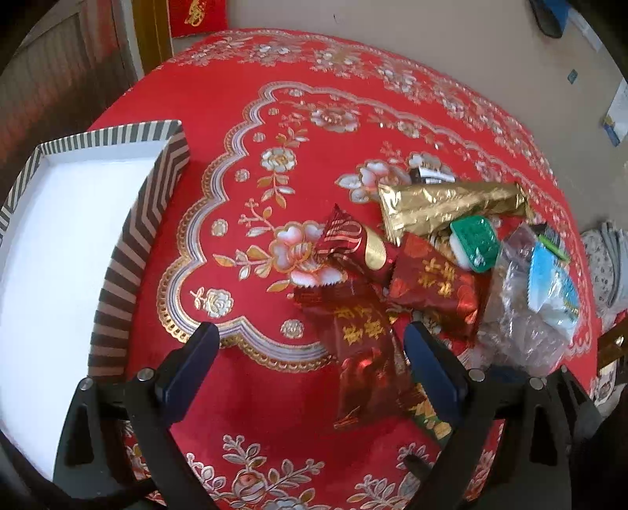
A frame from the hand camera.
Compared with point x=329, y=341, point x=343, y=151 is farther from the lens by 84 millimetres.
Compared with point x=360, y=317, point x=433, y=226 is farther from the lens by 49 millimetres.
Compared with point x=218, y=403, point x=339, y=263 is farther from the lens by 38 millimetres.
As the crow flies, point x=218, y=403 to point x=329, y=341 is 70 millimetres.
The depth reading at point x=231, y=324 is 122 millimetres.
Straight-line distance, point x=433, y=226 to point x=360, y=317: 95 millimetres.
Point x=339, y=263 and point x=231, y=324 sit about 71 millimetres from each other.
